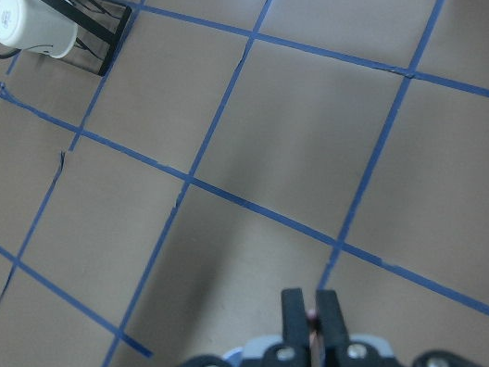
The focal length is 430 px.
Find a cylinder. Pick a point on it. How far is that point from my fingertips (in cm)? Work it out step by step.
Where the fingertips would meet: pixel (308, 316), depth ≈ 16.0 cm
Cylinder: pixel (25, 22), depth ≈ 61.0 cm
Ahead = object depth - fingertip depth = 61.0 - 16.0 = 45.0 cm
Right of the fingertips ≈ -36.9 cm
Down from the fingertips ≈ -25.5 cm
Straight-line distance = √(ahead² + right² + down²) = √(45.0² + (-36.9)² + (-25.5)²) = 63.5 cm
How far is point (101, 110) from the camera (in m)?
0.728
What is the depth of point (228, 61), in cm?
66.2
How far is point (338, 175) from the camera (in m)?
0.557
